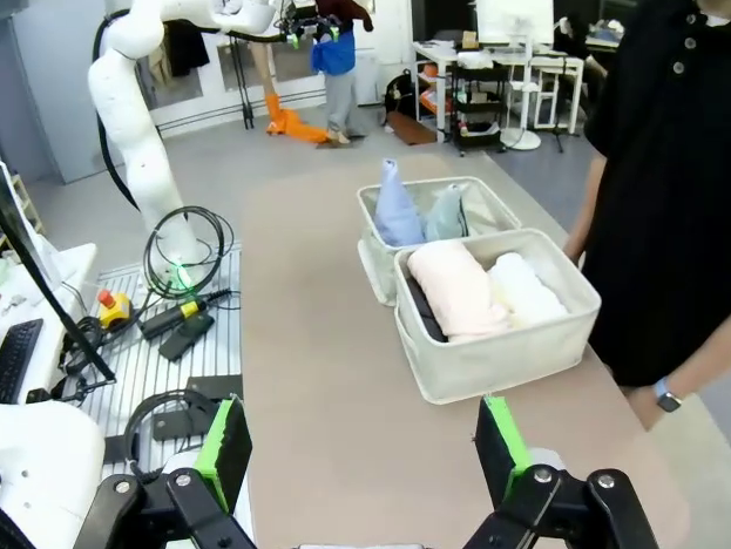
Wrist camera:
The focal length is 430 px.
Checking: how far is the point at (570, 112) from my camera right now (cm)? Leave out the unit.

345

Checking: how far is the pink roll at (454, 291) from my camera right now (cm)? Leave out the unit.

60

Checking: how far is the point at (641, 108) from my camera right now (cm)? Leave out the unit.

49

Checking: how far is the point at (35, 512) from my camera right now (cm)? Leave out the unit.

28

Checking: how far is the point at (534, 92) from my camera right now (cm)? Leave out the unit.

313

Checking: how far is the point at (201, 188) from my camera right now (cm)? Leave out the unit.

310

